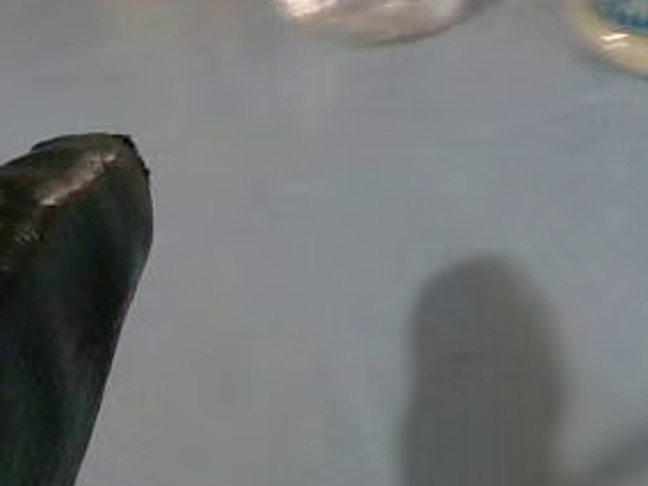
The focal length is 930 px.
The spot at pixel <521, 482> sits 0.148 meters from the camera.
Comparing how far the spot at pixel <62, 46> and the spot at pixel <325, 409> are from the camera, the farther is the spot at pixel <62, 46>.
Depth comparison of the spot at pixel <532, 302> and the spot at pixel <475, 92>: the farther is the spot at pixel <475, 92>.
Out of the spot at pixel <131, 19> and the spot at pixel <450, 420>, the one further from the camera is the spot at pixel <131, 19>.
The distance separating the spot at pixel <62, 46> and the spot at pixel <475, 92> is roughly 0.140 meters.
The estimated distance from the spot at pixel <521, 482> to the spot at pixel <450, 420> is 0.016 meters.
